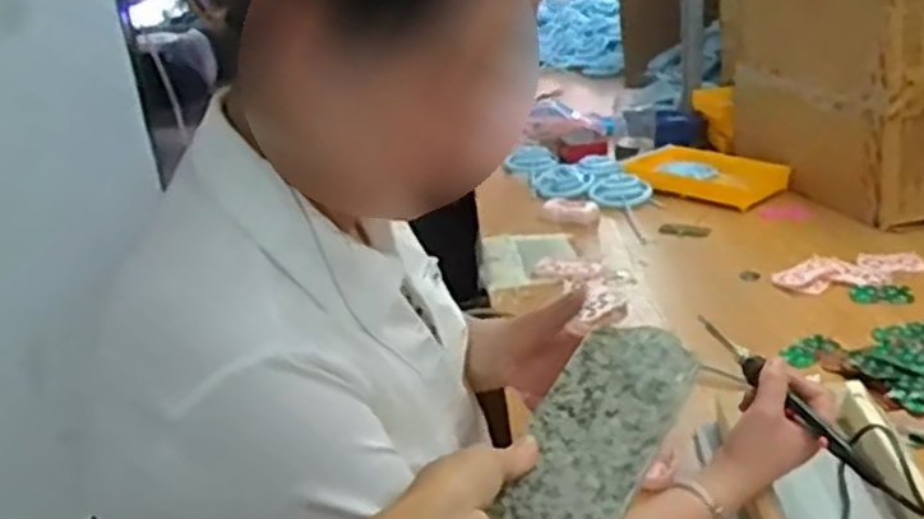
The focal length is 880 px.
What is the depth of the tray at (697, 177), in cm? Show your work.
Endpoints: (625, 160), (783, 190)
Physical span ≈ 26.3 cm
Span in the image = √((783 - 625)² + (190 - 160)²) = 161 px
Depth = focal length × physical span / span in the image = 880 × 26.3 / 161 = 143.8 cm
